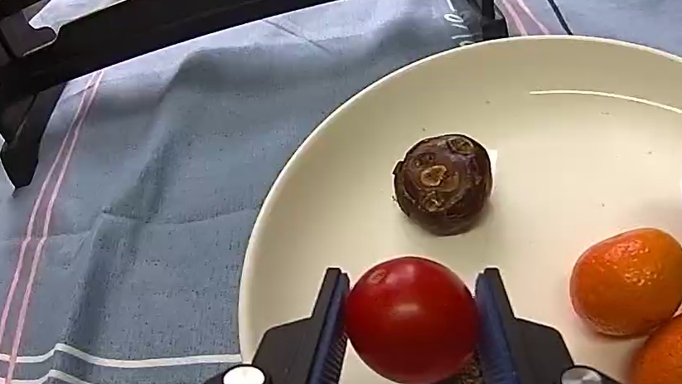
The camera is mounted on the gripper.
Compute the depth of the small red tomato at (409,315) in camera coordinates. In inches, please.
4.0
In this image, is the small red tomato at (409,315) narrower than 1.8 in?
Yes
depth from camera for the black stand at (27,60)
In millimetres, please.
299
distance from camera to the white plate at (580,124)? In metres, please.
0.244
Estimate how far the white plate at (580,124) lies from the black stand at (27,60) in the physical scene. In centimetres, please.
38.1
